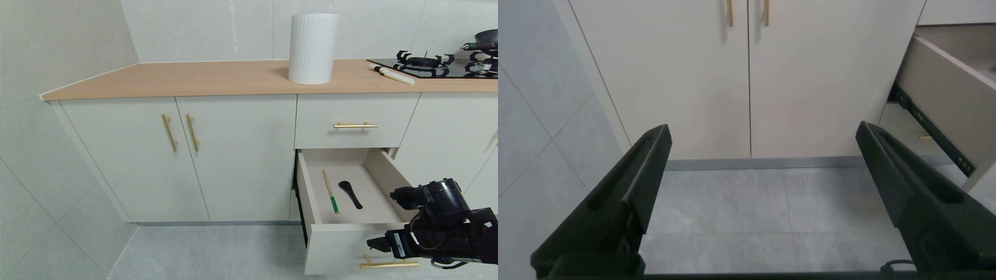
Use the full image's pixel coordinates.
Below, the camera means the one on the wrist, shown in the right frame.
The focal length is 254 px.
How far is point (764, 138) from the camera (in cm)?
85.0
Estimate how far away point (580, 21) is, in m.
0.583
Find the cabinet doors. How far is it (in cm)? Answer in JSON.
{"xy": [744, 70], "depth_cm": 67.8}
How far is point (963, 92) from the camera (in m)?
0.502
